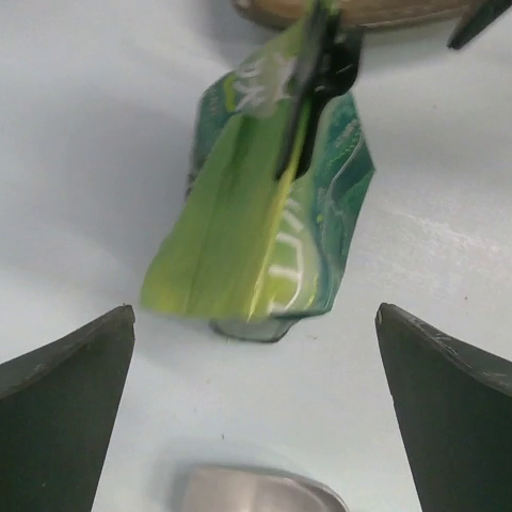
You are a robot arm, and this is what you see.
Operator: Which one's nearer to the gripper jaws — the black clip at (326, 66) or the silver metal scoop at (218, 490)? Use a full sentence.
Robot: Out of the black clip at (326, 66) and the silver metal scoop, the TCP is closer to the black clip.
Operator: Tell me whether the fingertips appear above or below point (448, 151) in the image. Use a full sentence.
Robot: In the image, the fingertips are below point (448, 151).
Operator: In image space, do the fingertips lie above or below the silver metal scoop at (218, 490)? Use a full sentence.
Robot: The fingertips appear above the silver metal scoop at (218, 490) in the image.
